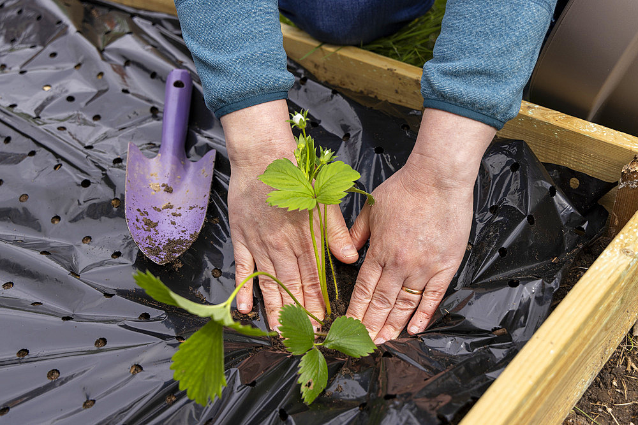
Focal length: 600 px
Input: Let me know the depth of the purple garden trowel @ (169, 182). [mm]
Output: 662
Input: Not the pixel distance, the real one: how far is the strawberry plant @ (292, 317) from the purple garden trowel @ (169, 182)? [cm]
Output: 28.2
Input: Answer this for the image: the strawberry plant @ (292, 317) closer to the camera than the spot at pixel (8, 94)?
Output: Yes.
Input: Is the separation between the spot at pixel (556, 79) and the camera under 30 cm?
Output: No.
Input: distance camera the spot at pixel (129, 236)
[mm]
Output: 620
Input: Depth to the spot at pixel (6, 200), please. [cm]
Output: 64.8
